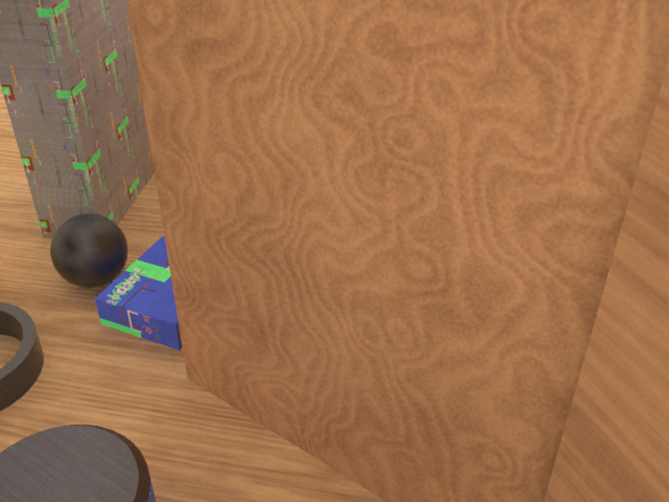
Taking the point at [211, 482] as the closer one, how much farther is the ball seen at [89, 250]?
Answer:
4.2 inches
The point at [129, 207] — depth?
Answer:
25.6 inches
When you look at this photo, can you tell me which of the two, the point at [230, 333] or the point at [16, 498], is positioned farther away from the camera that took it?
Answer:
The point at [230, 333]
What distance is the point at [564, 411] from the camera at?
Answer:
11.8 inches
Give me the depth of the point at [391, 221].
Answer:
12.0 inches
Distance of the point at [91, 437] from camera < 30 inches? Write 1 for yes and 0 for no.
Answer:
1
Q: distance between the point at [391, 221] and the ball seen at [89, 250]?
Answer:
11.8 inches
